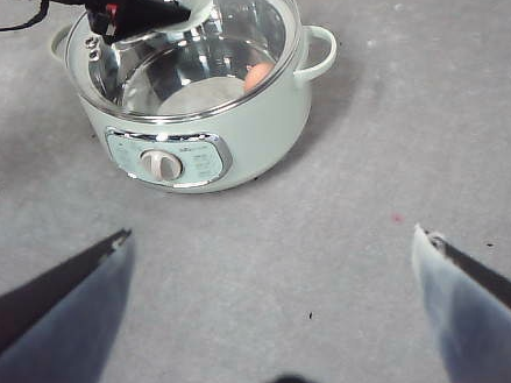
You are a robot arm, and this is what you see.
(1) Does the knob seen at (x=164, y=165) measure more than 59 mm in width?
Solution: No
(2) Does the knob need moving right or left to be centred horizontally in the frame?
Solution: Right
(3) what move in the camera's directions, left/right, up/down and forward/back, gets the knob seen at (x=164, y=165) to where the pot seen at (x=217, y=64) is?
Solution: Right: 31 mm, up: 118 mm and forward: 150 mm
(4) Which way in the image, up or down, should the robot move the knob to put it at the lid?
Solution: Up
